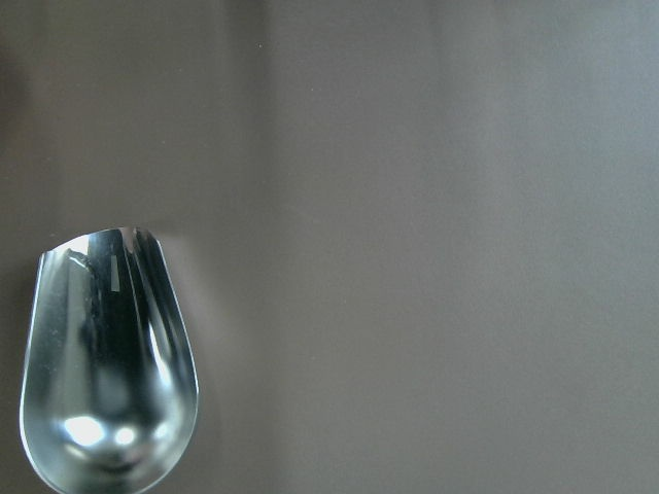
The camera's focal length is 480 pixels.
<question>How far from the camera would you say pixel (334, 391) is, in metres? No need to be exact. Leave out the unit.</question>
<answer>0.29</answer>
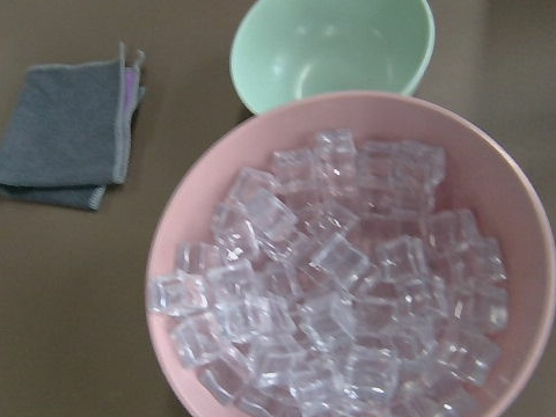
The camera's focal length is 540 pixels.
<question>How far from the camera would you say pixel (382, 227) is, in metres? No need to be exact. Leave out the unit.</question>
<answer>0.32</answer>
